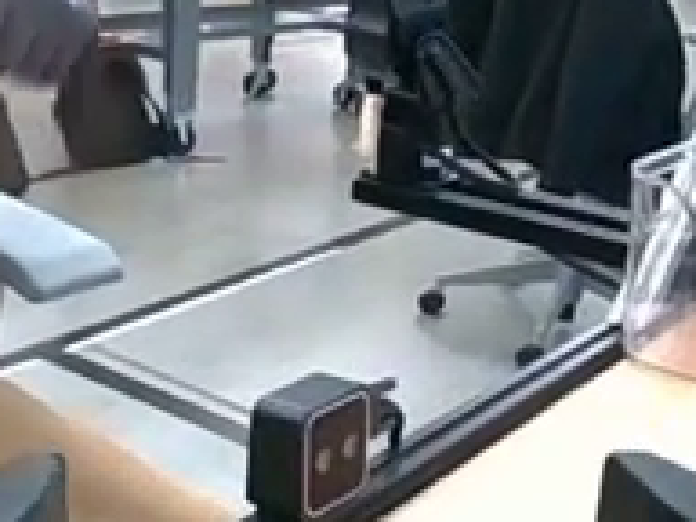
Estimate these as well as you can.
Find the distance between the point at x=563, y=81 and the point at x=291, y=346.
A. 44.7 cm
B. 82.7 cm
B

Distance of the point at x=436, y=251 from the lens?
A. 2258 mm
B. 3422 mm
B

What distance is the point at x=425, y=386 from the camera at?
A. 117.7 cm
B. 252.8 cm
B

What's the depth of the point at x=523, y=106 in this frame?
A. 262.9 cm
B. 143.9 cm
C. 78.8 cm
A

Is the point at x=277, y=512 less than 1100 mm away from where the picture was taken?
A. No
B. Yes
B

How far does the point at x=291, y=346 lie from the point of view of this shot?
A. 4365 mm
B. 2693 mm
B

